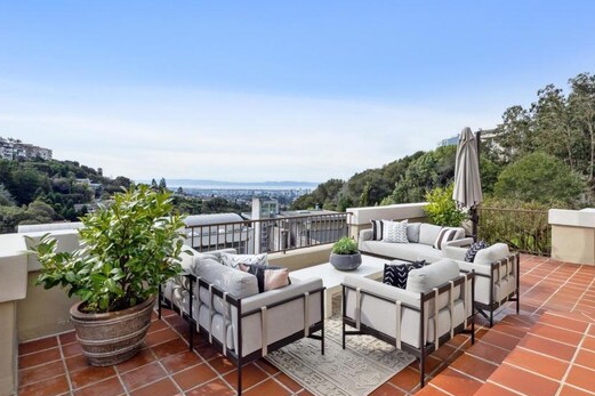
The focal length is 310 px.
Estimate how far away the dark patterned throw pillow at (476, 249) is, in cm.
376.8
